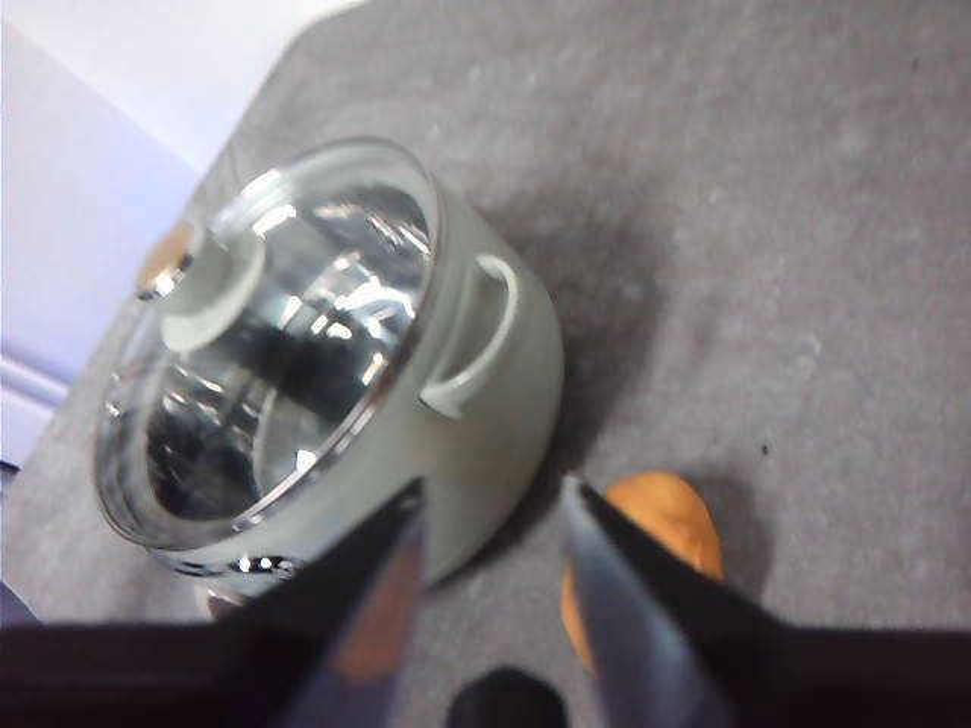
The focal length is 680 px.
If a grasp were aimed at the exact centre of this view, on which side of the lid would the gripper close, right or left?
Answer:
right
If the camera image were accidentally flipped horizontally once, which side of the gripper would the lid be on, right or left?
Answer:
right
